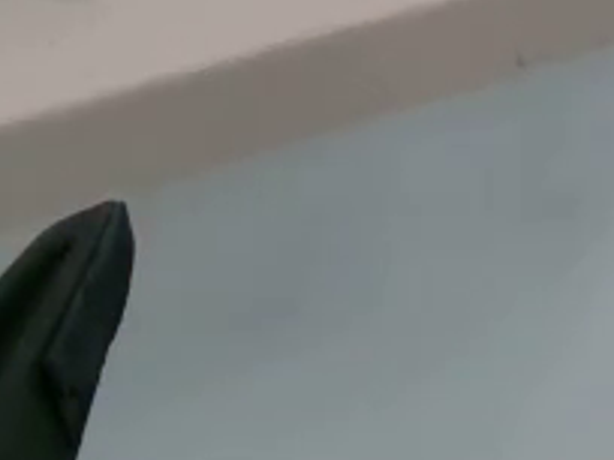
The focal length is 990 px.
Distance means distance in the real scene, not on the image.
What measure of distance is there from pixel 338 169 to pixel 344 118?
1.5 cm

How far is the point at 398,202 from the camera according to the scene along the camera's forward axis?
0.677 ft

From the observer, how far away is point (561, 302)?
0.240 metres

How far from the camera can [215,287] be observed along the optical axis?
19.8cm

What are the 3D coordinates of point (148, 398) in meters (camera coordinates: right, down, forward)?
(-0.031, 0.034, 0.204)

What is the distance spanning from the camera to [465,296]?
0.225 m

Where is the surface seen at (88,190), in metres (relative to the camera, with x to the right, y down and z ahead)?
(-0.035, -0.006, 0.173)

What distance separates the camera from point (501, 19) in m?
0.187

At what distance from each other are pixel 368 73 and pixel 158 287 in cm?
5.7

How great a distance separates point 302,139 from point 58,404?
9.1cm

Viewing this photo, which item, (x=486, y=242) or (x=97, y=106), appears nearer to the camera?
(x=97, y=106)

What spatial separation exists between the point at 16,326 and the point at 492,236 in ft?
0.444

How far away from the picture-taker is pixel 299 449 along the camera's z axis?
0.746ft

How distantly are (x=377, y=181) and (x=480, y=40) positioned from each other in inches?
1.38

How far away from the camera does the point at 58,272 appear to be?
0.113m

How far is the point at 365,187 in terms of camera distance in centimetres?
20.1

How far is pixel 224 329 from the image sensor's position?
8.03 inches

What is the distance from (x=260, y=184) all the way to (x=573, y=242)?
8.3 centimetres

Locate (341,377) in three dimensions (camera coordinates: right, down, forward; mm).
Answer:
(8, 33, 222)
